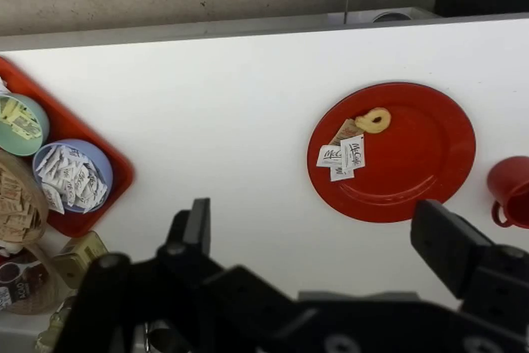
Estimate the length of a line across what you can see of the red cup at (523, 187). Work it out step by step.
True size ≈ 11.3 cm
Opposite edges: (523, 156), (523, 228)
Size in the image = 228 − 156 = 72 px
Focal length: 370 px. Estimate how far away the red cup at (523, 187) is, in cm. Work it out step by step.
Distance from the camera = focal length × true size / size in the image = 370 × 11.3 / 72 = 58.1 cm
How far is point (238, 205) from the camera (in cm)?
75.5
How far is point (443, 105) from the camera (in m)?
0.564
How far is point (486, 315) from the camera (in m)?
0.083
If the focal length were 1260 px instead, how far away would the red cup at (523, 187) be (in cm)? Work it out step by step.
Distance from the camera = focal length × true size / size in the image = 1260 × 11.3 / 72 = 197.8 cm
